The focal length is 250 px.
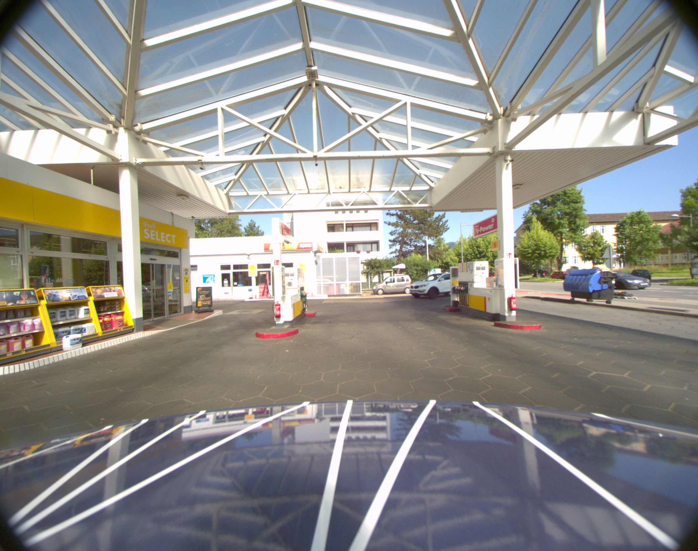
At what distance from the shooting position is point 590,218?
200 feet

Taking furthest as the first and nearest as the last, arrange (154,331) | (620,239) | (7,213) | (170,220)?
(620,239) → (170,220) → (154,331) → (7,213)

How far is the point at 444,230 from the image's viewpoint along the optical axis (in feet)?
102

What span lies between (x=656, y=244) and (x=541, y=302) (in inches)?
2334

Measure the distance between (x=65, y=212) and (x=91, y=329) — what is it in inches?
116

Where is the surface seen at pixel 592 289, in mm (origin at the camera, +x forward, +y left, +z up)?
(10116, -10001, -454)

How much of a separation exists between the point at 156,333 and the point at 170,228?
423cm

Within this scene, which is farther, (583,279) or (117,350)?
(583,279)

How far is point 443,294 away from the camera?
1591 centimetres

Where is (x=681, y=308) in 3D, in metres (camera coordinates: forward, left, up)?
(9.98, -13.50, -1.25)

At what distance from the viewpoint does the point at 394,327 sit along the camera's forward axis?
26.0 ft

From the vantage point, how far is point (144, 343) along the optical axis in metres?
6.96

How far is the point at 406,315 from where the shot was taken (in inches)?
409

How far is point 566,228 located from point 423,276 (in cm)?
4871

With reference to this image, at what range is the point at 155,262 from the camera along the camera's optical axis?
917cm

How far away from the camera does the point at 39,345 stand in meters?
5.11

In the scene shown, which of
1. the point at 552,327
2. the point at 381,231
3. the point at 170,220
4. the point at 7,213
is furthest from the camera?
the point at 381,231

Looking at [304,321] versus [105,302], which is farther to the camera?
[304,321]

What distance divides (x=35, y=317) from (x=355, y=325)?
7.54 m

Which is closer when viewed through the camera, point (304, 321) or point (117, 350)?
point (117, 350)

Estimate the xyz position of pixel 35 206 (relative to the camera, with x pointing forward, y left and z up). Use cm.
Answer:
(544, 699, 159)

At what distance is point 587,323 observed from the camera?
7595 mm

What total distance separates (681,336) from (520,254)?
110 feet
